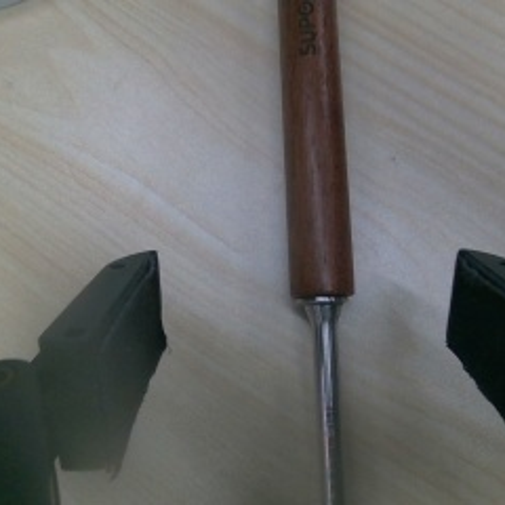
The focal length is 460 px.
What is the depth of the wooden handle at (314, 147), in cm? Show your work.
Physical size ≈ 1.6 cm
Edge pixels: (284, 149), (343, 147)
Apparent size = sqrt((343 - 284)^2 + (149 - 147)^2) = 59 px
Distance from the camera = focal length * physical size / apparent size = 460 * 1.6 / 59 = 12.5 cm
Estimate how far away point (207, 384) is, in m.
0.130
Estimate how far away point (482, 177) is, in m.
0.134
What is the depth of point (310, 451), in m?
0.125
